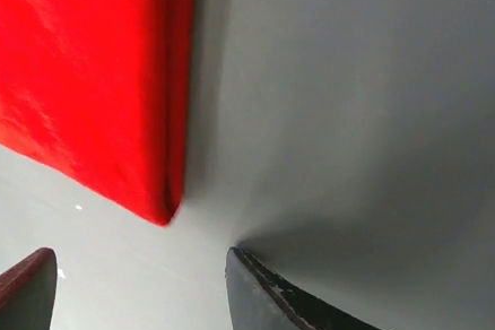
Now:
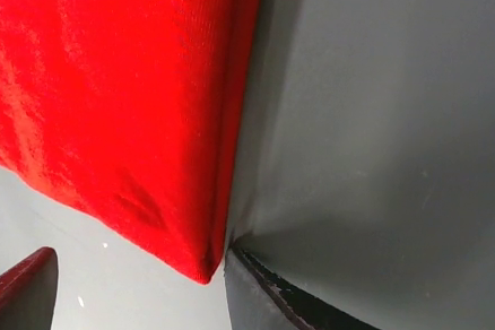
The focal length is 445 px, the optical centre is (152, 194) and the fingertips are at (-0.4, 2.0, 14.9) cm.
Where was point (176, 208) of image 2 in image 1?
[133, 149]
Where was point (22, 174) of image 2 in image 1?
out of view
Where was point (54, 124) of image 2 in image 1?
[8, 67]
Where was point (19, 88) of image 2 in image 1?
out of view
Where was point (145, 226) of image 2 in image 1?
[105, 173]
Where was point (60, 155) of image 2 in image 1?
[12, 98]
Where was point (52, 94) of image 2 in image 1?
[2, 31]
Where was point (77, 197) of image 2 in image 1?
[33, 144]
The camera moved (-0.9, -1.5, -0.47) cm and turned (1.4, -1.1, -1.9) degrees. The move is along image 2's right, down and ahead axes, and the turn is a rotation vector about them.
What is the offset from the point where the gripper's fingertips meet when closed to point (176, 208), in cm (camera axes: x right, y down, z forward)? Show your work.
In image 1: (133, 149)
Lens distortion: small
Without the rotation = (133, 149) rotated by (-1.4, 1.1, 1.9) degrees = (143, 160)
Parallax in y = 160 − 208 = -48 px
Pixels from centre = 160 − 194 = -34 px
Depth = (focal length × move down − pixels from centre × move ahead) ÷ parallax = (445 × (-1.5) − (-34) × (-0.47)) ÷ (-48) = (-667.5 − 15.98) ÷ (-48) = -683.48 ÷ (-48) = 14.2 cm
Right of the camera = (x − centre x) × depth ÷ focal length = (176 − 152) × 14.2 ÷ 445 = 0.8 cm
Down from the camera = (y − centre y) × depth ÷ focal length = (208 − 194) × 14.2 ÷ 445 = 0.4 cm
From the fingertips = (right, down, depth) − fingertips = (0.8, 0.4, 14.2) − (-0.4, 2.0, 14.9) = (1.2, -1.6, -0.7) cm
Between the fingers? maybe
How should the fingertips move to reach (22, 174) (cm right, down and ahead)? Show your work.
In image 1: out of view, so can't triangulate
Estimated depth ≈ 18.9 cm
Right of the camera = (x − centre x) × depth ÷ focal length = (22 − 152) × 18.9 ÷ 445 = -5.5 cm
Down from the camera = (y − centre y) × depth ÷ focal length = (174 − 194) × 18.9 ÷ 445 = -0.8 cm
From the fingertips = (right, down, depth) − fingertips = (-5.5, -0.8, 18.9) − (-0.4, 2.0, 14.9) = (-5.1, -2.8, 4.0) cm
Between the fingers? no
